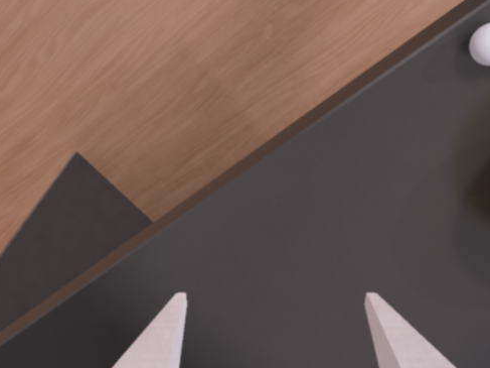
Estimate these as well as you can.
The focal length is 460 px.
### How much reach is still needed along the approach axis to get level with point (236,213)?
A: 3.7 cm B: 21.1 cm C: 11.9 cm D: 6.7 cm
B

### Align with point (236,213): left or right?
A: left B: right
A

